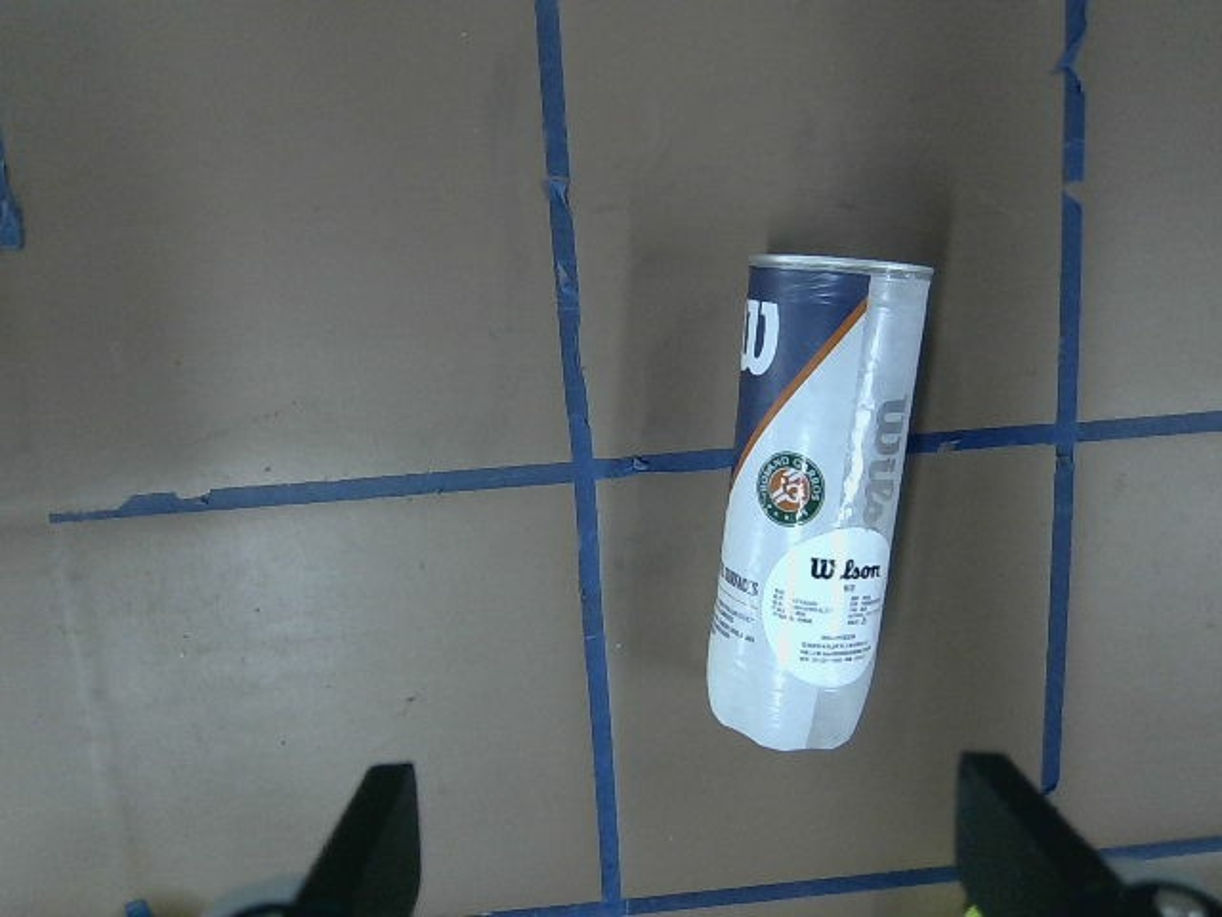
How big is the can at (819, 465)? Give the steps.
Real size ≈ 20.8 cm
Opposite edges: (790, 749), (841, 259)
Size in the image = √((841 − 790)² + (749 − 259)²) = 493 px
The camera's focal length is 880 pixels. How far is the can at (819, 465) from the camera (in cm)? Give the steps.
Distance from the camera = focal length × real size ÷ size in the image = 880 × 20.8 ÷ 493 = 37.1 cm
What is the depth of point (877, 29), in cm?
39.3
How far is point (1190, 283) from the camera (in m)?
0.42
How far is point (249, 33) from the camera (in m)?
0.38
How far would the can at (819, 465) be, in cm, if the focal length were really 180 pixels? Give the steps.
Distance from the camera = focal length × real size ÷ size in the image = 180 × 20.8 ÷ 493 = 7.6 cm
